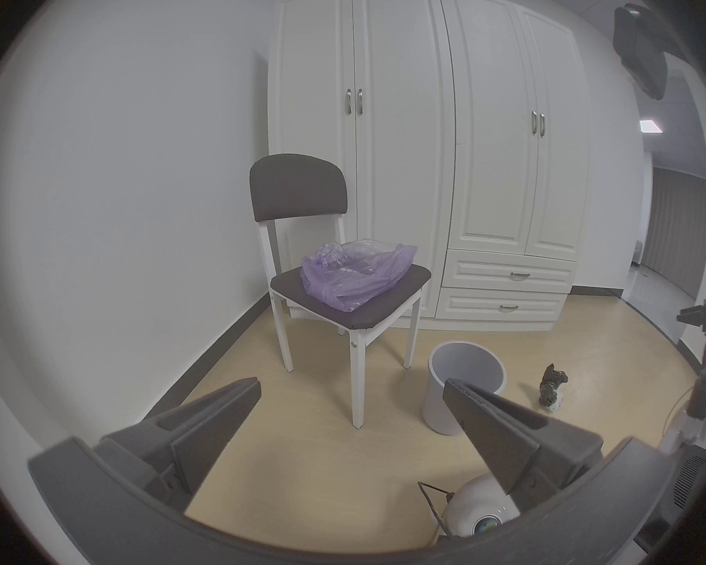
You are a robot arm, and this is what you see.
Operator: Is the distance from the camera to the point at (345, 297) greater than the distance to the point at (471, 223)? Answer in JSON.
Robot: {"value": false}
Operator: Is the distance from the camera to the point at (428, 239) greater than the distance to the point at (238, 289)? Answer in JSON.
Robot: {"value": false}
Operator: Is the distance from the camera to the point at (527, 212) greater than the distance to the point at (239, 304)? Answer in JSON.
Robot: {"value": false}
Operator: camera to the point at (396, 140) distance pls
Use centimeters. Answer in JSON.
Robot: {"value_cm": 69.1}
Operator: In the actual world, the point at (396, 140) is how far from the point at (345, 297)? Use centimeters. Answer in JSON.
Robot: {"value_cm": 69.8}
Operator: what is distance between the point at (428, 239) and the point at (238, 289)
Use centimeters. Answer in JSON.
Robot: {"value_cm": 96.6}
